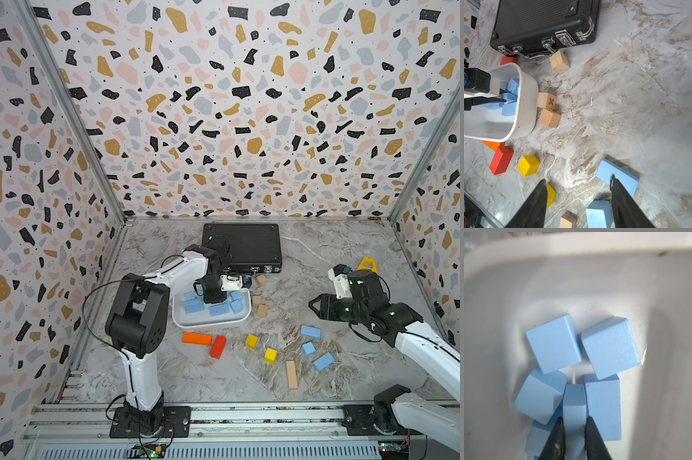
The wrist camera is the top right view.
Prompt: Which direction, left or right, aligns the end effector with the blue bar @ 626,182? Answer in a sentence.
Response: The side of the gripper that the blue bar @ 626,182 is on is the right.

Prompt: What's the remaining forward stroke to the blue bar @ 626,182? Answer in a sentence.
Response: In the gripper's forward direction, the gap from the tips to the blue bar @ 626,182 measures 6.5cm.

